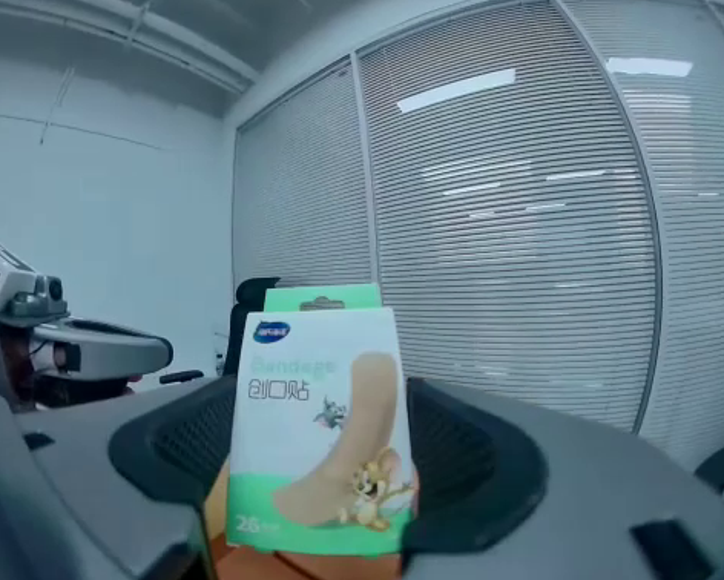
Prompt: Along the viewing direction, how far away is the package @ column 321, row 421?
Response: 0.076 m.

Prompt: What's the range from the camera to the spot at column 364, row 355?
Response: 0.090 m.

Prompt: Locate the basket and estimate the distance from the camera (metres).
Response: No basket in this image.

